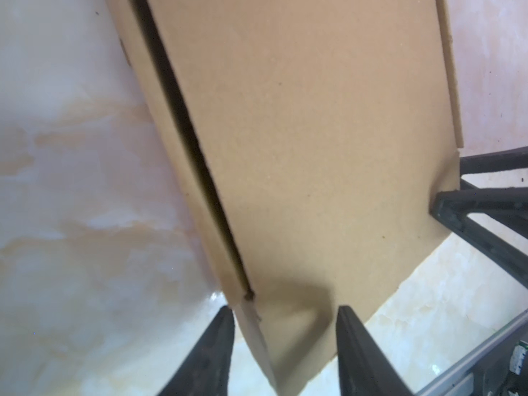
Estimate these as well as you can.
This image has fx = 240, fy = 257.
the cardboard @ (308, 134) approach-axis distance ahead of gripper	2.4 centimetres
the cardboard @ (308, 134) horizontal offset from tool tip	right 1.0 centimetres
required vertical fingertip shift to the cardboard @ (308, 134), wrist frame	up 6.3 centimetres
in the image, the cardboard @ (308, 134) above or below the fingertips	above
